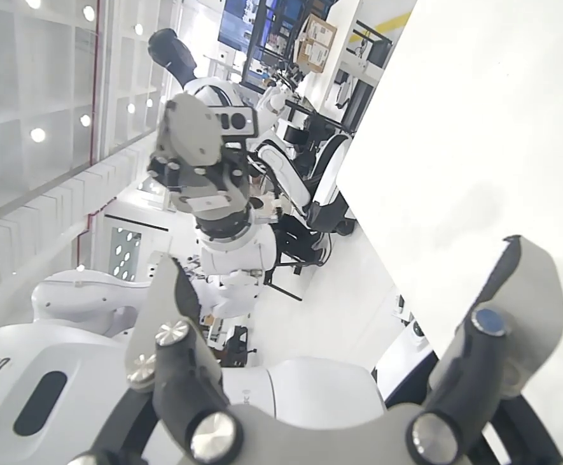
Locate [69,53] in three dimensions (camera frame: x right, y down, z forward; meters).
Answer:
(-3.018, -2.621, 4.935)

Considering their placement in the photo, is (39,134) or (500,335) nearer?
(500,335)

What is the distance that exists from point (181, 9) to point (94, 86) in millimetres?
1929

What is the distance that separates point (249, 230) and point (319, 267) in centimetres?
236.8

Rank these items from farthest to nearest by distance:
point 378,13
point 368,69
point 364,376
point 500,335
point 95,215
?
point 95,215
point 378,13
point 368,69
point 364,376
point 500,335

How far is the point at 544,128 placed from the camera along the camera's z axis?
0.721 feet

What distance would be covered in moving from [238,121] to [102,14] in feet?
20.524

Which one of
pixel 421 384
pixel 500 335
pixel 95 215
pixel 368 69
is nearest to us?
pixel 500 335

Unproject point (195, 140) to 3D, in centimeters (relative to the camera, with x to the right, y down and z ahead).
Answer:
(-6.8, -7.8, 26.7)

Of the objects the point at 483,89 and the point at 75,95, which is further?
the point at 75,95

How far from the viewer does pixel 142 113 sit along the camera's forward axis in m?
6.453

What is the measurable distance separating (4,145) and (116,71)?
2.101 m

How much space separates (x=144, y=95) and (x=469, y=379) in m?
7.341

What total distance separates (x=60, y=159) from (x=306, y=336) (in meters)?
4.777

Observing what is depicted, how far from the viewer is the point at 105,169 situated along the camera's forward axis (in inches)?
213.27

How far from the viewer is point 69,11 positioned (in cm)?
479.2

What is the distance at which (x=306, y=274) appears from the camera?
2.932m

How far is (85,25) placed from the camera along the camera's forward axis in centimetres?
506.6

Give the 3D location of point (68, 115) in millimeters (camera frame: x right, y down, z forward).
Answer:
(-3131, -1757, 5072)

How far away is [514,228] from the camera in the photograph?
0.734ft

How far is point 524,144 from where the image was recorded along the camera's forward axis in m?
0.236

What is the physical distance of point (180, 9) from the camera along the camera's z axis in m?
5.108
